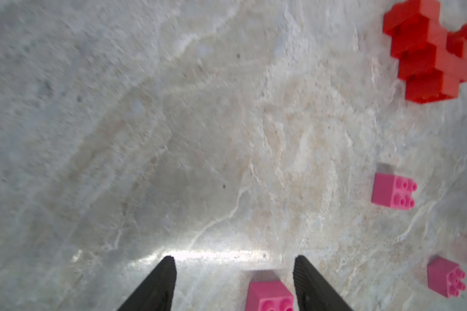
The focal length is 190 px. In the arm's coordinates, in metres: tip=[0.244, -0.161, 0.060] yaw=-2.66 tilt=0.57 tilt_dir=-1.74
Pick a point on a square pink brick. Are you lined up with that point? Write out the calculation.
Square pink brick: at (446, 274)
Spot straight below the gripper: (211, 226)
Gap right in the image ≈ 0.293 m
Gap up in the image ≈ -0.091 m
Image right, in the arm's axes = (cos(yaw), sin(yaw)) = (cos(-2.66), sin(-2.66)) = (-0.886, -0.463)
Image up, in the arm's axes = (-sin(yaw), cos(yaw)) = (0.463, -0.886)
Move = gap right × image right + gap up × image up = 0.293 × (-0.886, -0.463) + (-0.091) × (0.463, -0.886) = (-0.302, -0.055) m
New position = tip + move = (0.244, -0.161) + (-0.302, -0.055) = (-0.058, -0.216) m
Length of the move = √((-0.302)² + (-0.055)²) = 0.307 m
Lined up (within 0.02 m)? 0.307 ≥ 0.02, so no
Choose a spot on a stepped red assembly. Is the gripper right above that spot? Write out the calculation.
Stepped red assembly: at (435, 54)
Spot straight below the gripper: (211, 226)
Gap right in the image ≈ 0.212 m
Gap up in the image ≈ 0.141 m
Image right, in the arm's axes = (cos(yaw), sin(yaw)) = (cos(-2.66), sin(-2.66)) = (-0.886, -0.463)
Image up, in the arm's axes = (-sin(yaw), cos(yaw)) = (0.463, -0.886)
Move = gap right × image right + gap up × image up = 0.212 × (-0.886, -0.463) + 0.141 × (0.463, -0.886) = (-0.123, -0.223) m
New position = tip + move = (0.244, -0.161) + (-0.123, -0.223) = (0.121, -0.384) m
Length of the move = √((-0.123)² + (-0.223)²) = 0.255 m
Lined up (within 0.02 m)? 0.255 ≥ 0.02, so no
